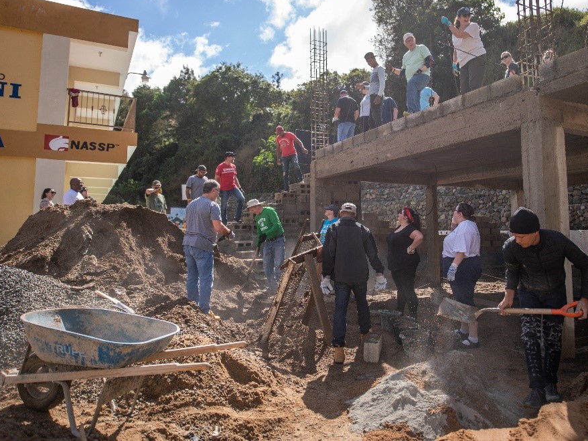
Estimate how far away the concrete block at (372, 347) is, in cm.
542.6
